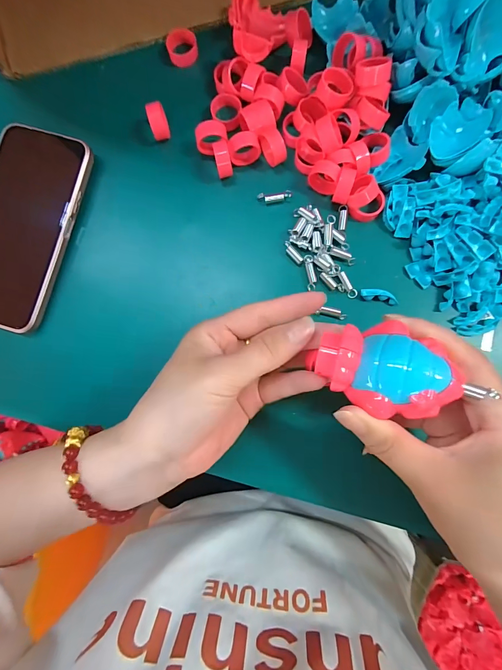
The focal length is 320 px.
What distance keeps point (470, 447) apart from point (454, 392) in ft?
0.111

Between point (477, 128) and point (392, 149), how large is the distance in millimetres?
58

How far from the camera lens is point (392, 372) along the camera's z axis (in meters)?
0.152

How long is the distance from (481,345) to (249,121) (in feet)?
0.823

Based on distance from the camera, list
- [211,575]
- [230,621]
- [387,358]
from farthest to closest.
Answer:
[211,575] > [230,621] > [387,358]

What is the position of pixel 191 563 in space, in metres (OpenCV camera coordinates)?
(-0.045, 0.173, 0.241)

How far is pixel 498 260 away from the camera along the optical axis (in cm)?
23.2

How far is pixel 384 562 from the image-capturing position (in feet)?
1.070

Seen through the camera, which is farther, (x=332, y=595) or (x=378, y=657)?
(x=332, y=595)

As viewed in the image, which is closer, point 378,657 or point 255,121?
point 378,657

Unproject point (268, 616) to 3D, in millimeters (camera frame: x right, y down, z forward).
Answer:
(12, 188, 212)

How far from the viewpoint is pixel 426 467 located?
16.0 centimetres

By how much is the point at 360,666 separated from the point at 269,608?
61 mm

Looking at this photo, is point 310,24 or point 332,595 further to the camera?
point 310,24

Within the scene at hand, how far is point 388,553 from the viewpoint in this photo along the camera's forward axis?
0.345 meters

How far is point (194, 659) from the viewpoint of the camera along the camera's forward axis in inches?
7.08

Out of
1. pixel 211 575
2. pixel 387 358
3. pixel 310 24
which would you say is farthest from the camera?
pixel 310 24

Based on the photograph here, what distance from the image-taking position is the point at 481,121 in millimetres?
235

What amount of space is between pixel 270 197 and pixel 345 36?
13.3 centimetres

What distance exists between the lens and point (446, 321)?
249 millimetres

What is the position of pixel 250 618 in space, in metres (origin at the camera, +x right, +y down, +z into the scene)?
(-0.001, 0.187, 0.209)

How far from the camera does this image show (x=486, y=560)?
6.71 inches

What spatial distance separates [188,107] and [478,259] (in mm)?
263
